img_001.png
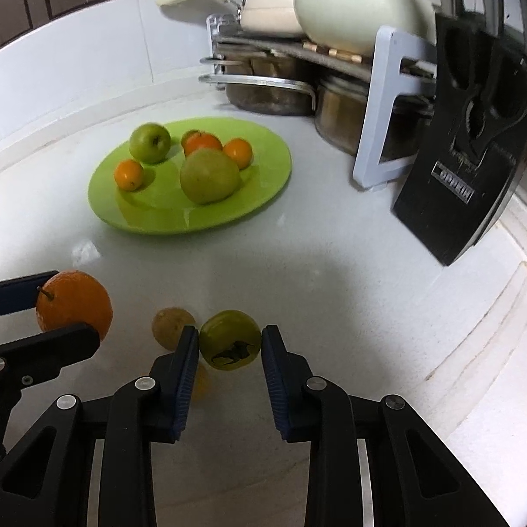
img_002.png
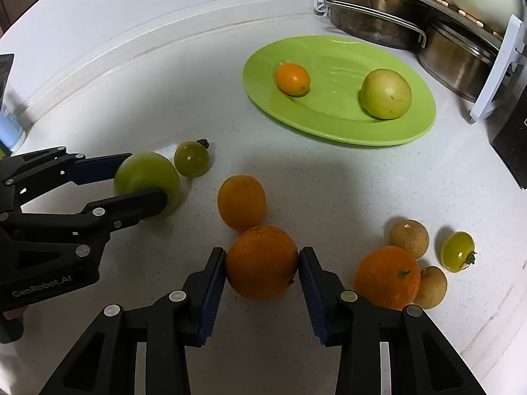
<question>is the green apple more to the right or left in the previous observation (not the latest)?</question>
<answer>left</answer>
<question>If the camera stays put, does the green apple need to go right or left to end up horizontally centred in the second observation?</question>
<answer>left</answer>
